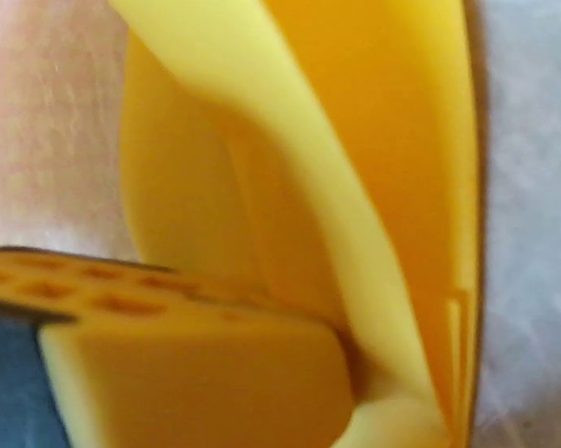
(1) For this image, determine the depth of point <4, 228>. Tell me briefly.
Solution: From the lens, point <4, 228> is about 31.1 cm away.
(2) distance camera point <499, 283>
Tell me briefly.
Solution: The estimated depth of point <499, 283> from the camera is 5.6 cm.
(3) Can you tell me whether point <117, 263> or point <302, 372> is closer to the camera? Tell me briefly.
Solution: Of point <117, 263> and point <302, 372>, the shallower in depth is point <302, 372>.
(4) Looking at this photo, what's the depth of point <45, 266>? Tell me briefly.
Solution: In this image, the depth of point <45, 266> is roughly 8.0 cm.
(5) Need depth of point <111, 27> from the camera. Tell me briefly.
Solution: The depth of point <111, 27> is 13.8 cm.
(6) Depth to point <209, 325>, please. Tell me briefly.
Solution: The range from the camera to point <209, 325> is 6.0 cm.
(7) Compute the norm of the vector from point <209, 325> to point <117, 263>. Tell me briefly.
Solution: The direct distance between point <209, 325> and point <117, 263> works out to 3.8 cm.
